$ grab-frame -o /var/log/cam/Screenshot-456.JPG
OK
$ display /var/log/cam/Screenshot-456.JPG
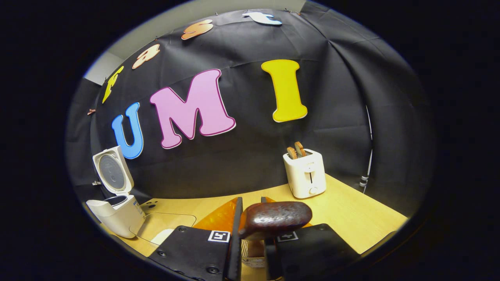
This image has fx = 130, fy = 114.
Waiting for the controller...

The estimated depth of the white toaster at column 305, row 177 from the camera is 371 millimeters.
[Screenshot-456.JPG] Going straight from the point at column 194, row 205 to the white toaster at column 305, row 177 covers 540 millimeters.
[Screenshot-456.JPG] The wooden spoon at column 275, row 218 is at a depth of 53 millimeters.
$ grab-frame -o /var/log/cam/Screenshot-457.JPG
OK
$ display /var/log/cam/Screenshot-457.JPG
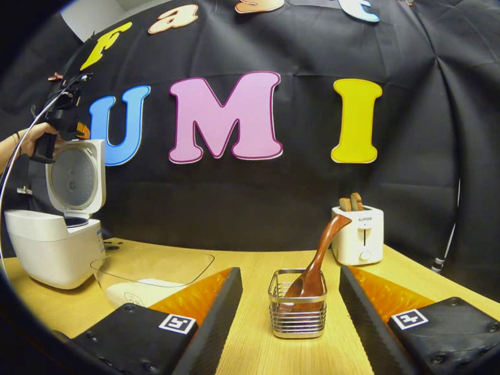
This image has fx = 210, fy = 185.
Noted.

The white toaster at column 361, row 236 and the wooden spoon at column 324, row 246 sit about 251 millimeters from each other.
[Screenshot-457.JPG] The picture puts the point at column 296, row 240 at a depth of 683 millimeters.
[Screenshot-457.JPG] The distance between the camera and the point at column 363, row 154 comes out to 571 millimeters.
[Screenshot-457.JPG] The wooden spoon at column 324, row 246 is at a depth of 272 millimeters.
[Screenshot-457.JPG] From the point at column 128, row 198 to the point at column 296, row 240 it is 648 millimeters.
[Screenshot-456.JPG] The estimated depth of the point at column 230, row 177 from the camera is 563 millimeters.
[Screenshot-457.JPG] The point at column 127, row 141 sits 631 millimeters from the camera.
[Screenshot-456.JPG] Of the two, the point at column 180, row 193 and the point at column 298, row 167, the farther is the point at column 180, row 193.
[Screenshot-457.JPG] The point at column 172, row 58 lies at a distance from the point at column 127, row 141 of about 369 millimeters.
